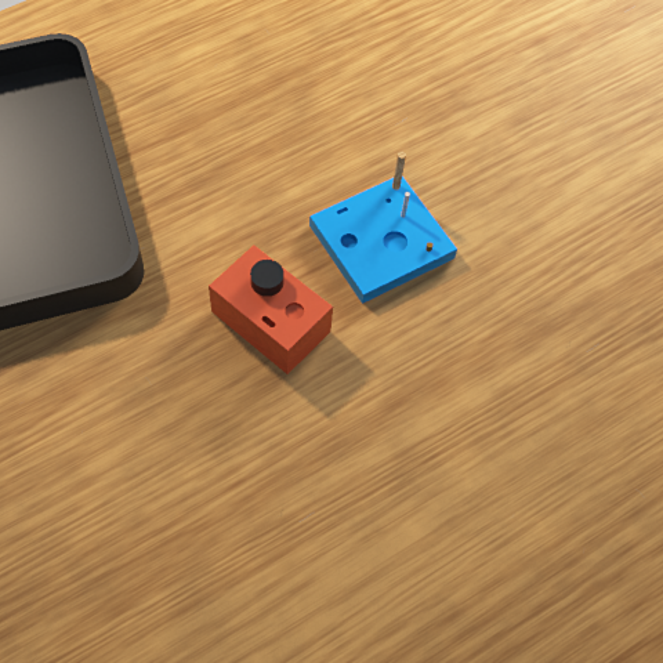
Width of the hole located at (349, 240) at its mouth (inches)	0.6 inches
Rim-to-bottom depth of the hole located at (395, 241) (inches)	0.2 inches
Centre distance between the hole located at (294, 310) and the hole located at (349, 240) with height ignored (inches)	4.1 inches
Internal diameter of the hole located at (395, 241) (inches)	0.9 inches
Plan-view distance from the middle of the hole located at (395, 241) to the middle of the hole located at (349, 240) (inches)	1.7 inches
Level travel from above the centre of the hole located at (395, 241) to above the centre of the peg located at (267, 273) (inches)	5.3 inches
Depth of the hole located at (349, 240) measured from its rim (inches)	0.3 inches
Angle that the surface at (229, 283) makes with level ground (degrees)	0°
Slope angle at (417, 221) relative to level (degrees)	0°
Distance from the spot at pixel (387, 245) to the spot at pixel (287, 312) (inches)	5.3 inches
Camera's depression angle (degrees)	62°
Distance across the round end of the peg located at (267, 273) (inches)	1.1 inches
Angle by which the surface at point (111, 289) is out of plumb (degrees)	0°
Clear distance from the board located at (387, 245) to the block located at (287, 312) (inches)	1.6 inches
